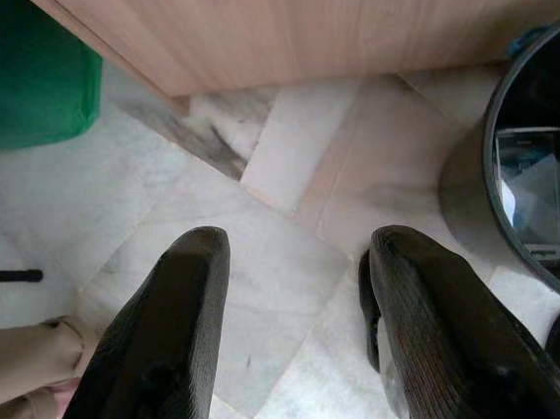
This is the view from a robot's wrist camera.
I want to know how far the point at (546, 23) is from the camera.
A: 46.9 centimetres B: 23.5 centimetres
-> A
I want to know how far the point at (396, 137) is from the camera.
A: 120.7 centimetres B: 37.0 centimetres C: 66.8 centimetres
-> C
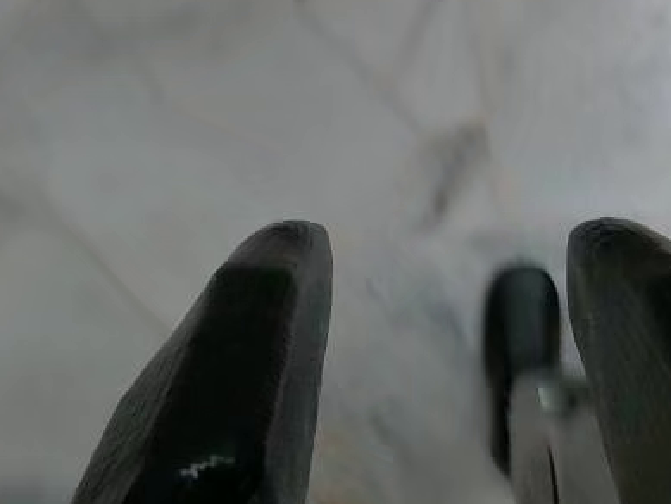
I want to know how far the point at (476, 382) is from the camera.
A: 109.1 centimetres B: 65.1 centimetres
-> B
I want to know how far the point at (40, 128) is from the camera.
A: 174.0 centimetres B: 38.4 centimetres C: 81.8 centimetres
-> C
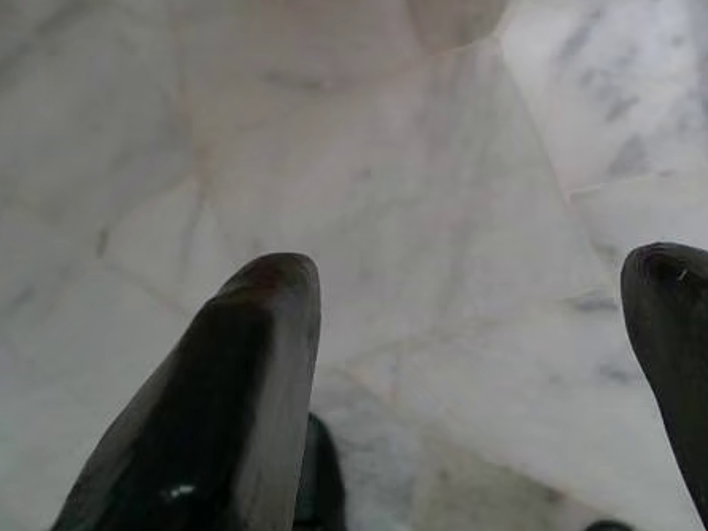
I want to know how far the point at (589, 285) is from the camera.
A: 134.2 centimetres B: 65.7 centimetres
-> B
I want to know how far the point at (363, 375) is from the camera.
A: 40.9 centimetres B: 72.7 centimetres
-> B
